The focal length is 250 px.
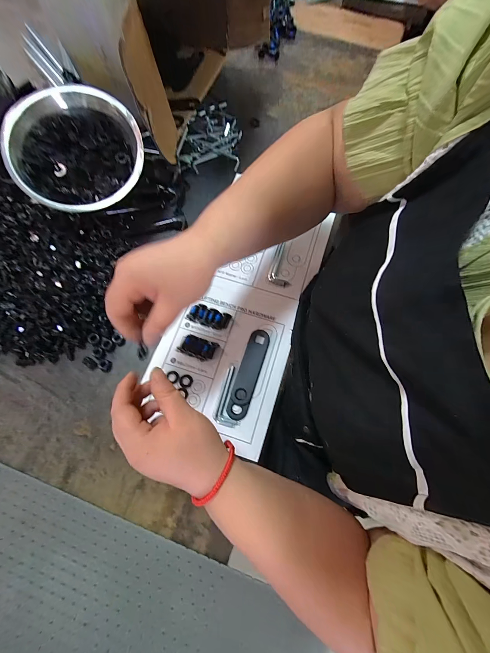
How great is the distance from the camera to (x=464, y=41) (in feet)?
0.529

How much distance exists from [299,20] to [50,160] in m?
0.668

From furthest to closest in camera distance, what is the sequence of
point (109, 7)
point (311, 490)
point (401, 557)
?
point (109, 7), point (311, 490), point (401, 557)

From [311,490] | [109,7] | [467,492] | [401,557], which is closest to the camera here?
[467,492]

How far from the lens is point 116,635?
0.258 m

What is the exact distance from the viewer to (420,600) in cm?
16.8

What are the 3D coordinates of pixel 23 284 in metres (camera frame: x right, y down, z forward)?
(-0.325, -0.059, 0.350)

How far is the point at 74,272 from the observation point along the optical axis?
35.6 cm

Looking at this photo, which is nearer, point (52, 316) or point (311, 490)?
point (311, 490)

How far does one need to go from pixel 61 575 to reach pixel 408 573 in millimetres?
373

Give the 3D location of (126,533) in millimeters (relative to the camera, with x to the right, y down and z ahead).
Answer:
(-149, 261, 290)

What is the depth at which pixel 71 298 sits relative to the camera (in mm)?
353

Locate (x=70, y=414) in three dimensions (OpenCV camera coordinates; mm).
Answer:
(-248, 126, 333)

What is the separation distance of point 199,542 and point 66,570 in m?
0.160

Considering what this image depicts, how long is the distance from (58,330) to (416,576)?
46.8 centimetres

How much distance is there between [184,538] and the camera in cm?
29.3

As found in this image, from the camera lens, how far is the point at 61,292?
1.142 feet

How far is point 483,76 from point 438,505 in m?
0.248

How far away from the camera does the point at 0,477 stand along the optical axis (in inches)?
11.75

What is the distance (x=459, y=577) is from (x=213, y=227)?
0.296 meters

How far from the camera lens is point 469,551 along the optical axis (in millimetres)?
136

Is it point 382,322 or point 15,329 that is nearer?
point 382,322
